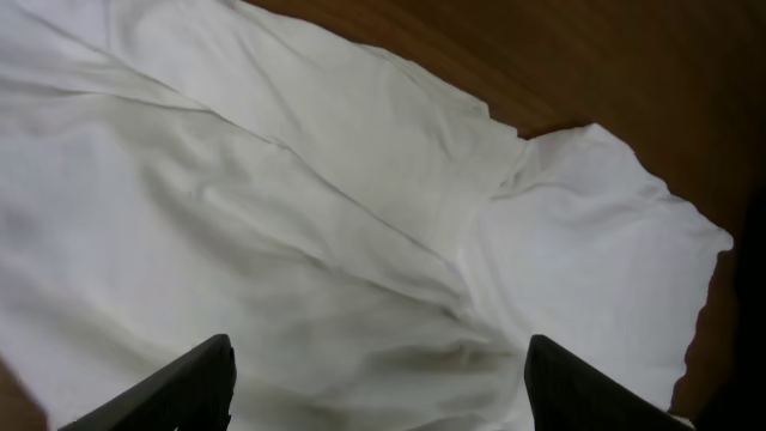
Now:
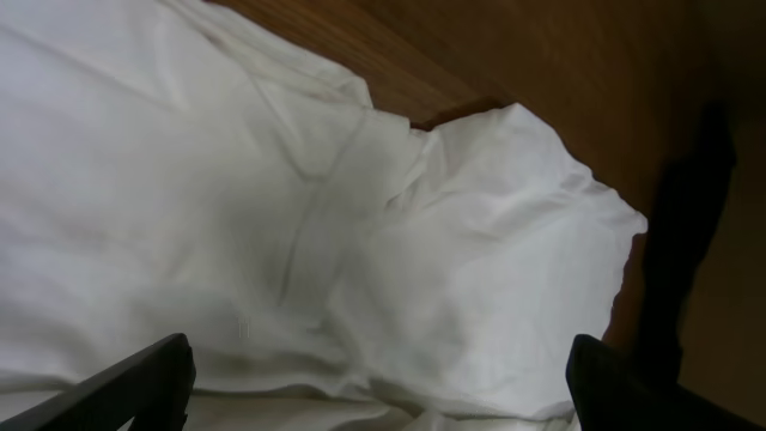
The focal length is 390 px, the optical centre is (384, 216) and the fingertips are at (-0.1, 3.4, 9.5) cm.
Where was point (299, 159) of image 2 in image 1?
[449, 147]
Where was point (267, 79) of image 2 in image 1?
[434, 100]
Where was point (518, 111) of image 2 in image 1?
[596, 129]
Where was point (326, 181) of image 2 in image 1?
[463, 163]
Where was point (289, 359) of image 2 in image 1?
[431, 282]
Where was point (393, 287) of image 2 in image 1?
[499, 251]
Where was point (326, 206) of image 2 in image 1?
[463, 178]
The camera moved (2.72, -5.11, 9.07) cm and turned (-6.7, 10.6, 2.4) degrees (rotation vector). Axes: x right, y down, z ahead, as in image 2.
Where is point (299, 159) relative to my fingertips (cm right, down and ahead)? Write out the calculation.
Same point in image 1: (449, 147)
Lens distortion: small
Without the rotation = (449, 147) rotated by (6.7, -10.6, -2.4) degrees = (373, 99)
Shift in x = 373 - 299 = 74 px
Pixels from centre = 373 - 384 = -11 px
Depth = (focal length × move right - pixels from centre × move ahead) / shift = (390 × 2.72 - (-11) × 9.07) / 74 = (1060.8 - (-99.77)) / 74 = 1160.57 / 74 = 15.7 cm
Right of the camera = (x - centre x) × depth / focal length = (299 - 384) × 15.7 / 390 = -3.4 cm
Down from the camera = (y - centre y) × depth / focal length = (159 - 216) × 15.7 / 390 = -2.3 cm
Offset = (right, down, depth) - fingertips = (-3.4, -2.3, 15.7) - (-0.1, 3.4, 9.5) = (-3.3, -5.7, 6.2) cm
Is that point where the fingertips would close? no
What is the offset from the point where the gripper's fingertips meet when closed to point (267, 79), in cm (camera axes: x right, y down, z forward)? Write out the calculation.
Same point in image 1: (434, 100)
Lens distortion: small
Without the rotation = (434, 100) rotated by (6.7, -10.6, -2.4) degrees = (356, 48)
Shift in x = 356 - 267 = 89 px
Pixels from centre = 356 - 384 = -28 px
Depth = (focal length × move right - pixels from centre × move ahead) / shift = (390 × 2.72 - (-28) × 9.07) / 89 = (1060.8 - (-253.96)) / 89 = 1314.76 / 89 = 14.8 cm
Right of the camera = (x - centre x) × depth / focal length = (267 - 384) × 14.8 / 390 = -4.4 cm
Down from the camera = (y - centre y) × depth / focal length = (79 - 216) × 14.8 / 390 = -5.2 cm
Offset = (right, down, depth) - fingertips = (-4.4, -5.2, 14.8) - (-0.1, 3.4, 9.5) = (-4.3, -8.6, 5.3) cm
Is that point where the fingertips would close? no
